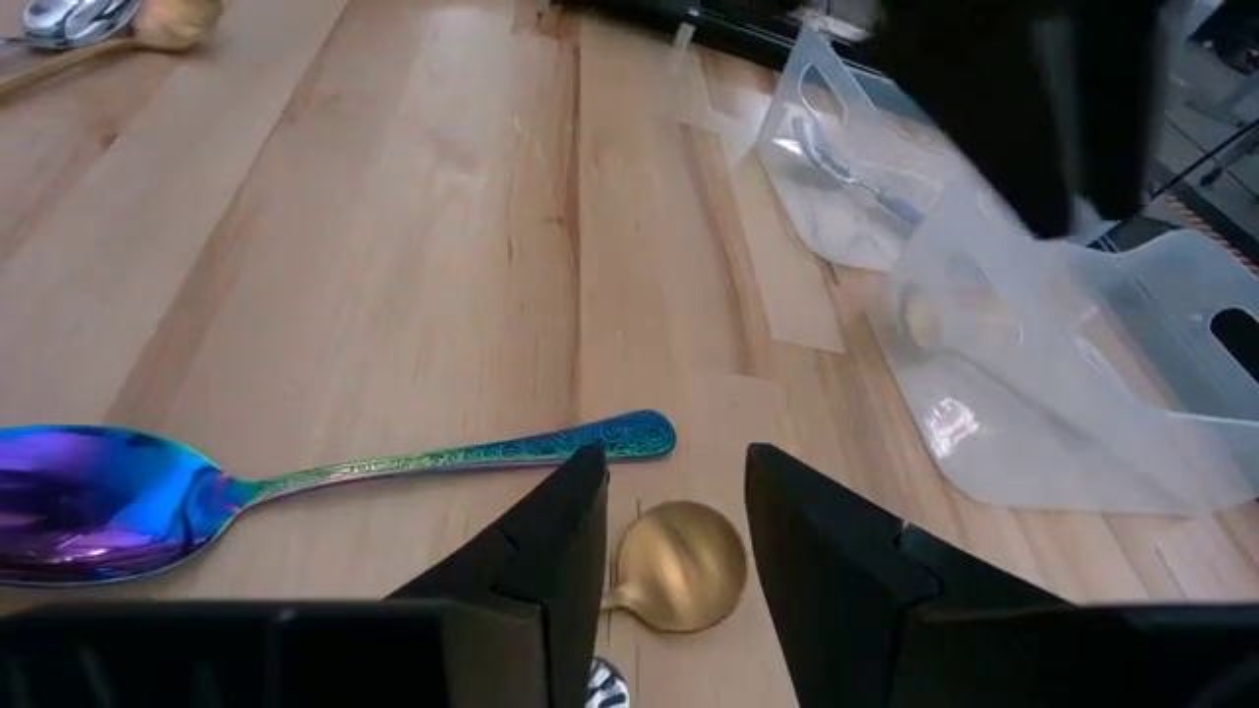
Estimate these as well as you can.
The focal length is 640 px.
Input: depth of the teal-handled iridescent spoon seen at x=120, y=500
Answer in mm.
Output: 148
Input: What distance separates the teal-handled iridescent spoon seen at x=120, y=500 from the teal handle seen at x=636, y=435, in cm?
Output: 15.0
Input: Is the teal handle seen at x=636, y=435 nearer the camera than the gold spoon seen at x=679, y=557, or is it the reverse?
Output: gold spoon
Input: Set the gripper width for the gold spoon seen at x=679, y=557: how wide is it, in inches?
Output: 1.6
